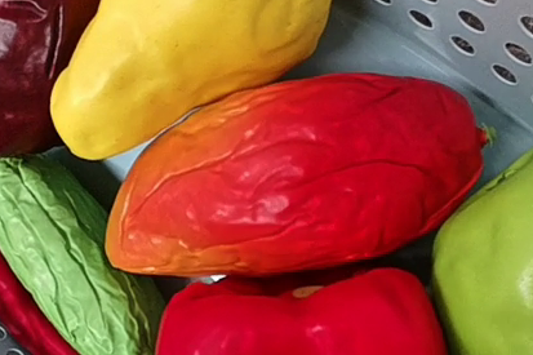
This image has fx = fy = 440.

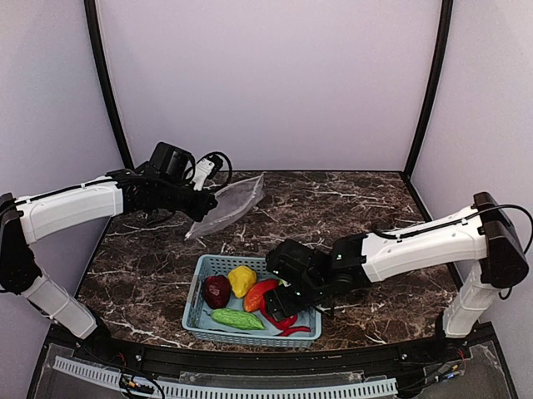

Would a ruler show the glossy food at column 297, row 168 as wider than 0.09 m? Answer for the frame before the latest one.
no
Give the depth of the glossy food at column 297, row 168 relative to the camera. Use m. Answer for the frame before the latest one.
Approximately 0.099 m.
